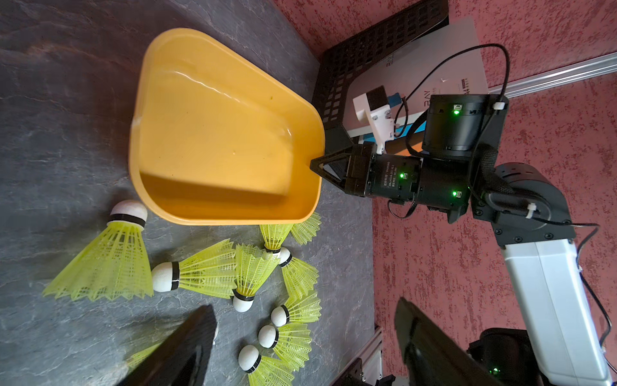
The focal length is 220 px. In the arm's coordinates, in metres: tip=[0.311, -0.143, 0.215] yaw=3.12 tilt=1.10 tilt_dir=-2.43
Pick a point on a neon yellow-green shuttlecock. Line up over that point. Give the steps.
Neon yellow-green shuttlecock: at (204, 274)
Spot straight below the gripper: (150, 275)
Error right in the picture ≈ 0.051 m
Error up in the picture ≈ -0.007 m
Picture right, in the arm's axes = (cos(yaw), sin(yaw)) = (cos(3.12), sin(3.12)) = (-1.000, 0.022)
Picture up, in the arm's axes = (-sin(yaw), cos(yaw)) = (-0.022, -1.000)
Move = error right * picture right + error up * picture up = 0.051 * (-1.000, 0.022) + (-0.007) * (-0.022, -1.000) = (-0.051, 0.008) m
New position = tip + move = (0.311, -0.143) + (-0.051, 0.008) = (0.260, -0.135) m
Length of the move = sqrt((-0.051)^2 + 0.008^2) = 0.052 m
Already lined up (within 0.02 m)? 0.052 >= 0.02, so no
